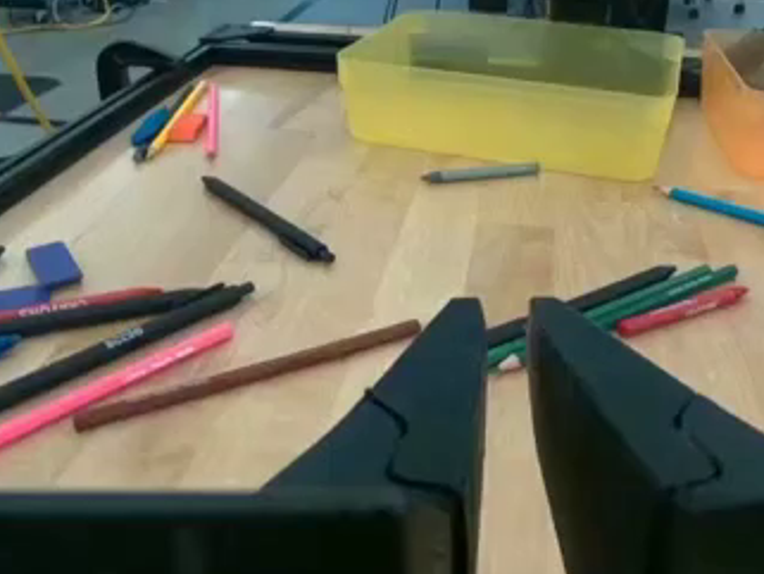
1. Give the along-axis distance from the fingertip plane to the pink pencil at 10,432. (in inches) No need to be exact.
7 in
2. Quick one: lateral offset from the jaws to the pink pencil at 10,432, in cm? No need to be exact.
left by 19 cm
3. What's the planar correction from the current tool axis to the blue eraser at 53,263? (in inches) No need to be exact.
left by 9 in, down by 5 in
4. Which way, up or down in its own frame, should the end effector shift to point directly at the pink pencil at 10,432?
down
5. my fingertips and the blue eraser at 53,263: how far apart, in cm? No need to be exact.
39 cm
